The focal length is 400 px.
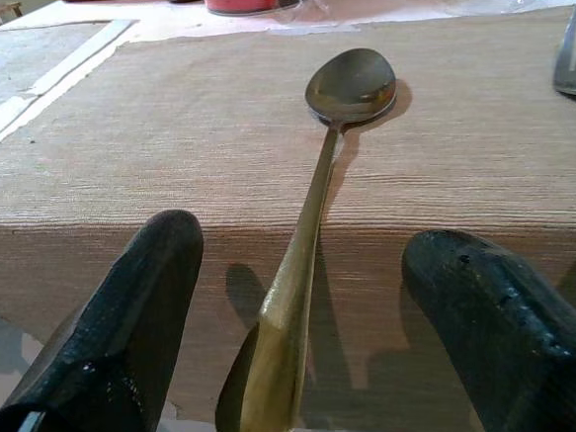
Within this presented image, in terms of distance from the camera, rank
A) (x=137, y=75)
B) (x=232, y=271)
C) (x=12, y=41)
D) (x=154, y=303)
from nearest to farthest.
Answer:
(x=154, y=303)
(x=232, y=271)
(x=137, y=75)
(x=12, y=41)

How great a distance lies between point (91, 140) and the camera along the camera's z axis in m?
0.20

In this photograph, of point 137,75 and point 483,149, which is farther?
point 137,75

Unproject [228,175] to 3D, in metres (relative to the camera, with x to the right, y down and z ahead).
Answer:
(-0.024, -0.016, 0.158)

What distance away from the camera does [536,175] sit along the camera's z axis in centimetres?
13.8

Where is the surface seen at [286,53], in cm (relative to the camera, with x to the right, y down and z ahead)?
(-0.1, -10.9, 26.7)

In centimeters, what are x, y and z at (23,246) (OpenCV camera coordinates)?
(-10.4, 1.2, 15.3)

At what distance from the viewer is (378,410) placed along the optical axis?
217mm

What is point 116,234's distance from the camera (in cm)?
14.4

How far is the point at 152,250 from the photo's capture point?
0.261 feet

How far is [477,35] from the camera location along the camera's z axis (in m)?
0.26

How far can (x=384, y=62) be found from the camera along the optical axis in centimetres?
20.5

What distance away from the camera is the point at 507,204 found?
0.421ft

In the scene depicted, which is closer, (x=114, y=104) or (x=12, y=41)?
(x=114, y=104)

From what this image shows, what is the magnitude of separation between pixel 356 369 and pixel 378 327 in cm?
3.8

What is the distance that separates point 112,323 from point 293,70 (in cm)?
21.0

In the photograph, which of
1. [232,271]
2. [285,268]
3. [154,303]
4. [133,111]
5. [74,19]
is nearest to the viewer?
[154,303]

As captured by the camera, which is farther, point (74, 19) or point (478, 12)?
point (74, 19)

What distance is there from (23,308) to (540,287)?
208 mm

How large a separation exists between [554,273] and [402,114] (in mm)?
92

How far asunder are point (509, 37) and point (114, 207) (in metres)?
0.25

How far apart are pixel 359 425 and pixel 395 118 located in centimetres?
17.9

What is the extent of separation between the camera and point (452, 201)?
5.21 inches
